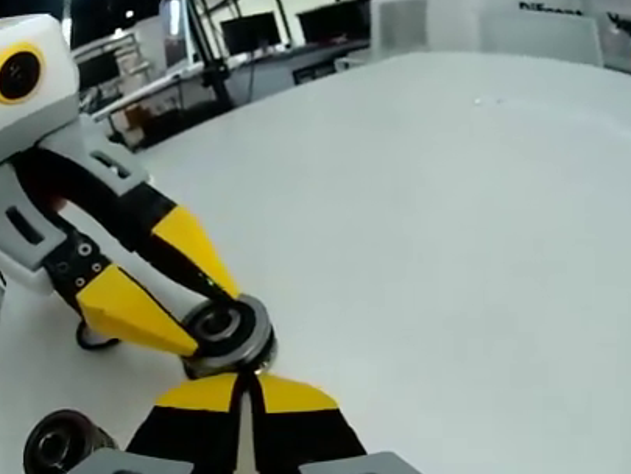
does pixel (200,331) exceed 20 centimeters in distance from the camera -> No
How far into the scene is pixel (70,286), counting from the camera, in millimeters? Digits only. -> 96
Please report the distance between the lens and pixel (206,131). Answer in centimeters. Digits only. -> 53.2
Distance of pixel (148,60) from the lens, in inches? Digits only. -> 145.5
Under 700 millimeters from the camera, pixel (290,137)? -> Yes
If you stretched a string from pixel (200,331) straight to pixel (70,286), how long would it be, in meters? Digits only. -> 0.055
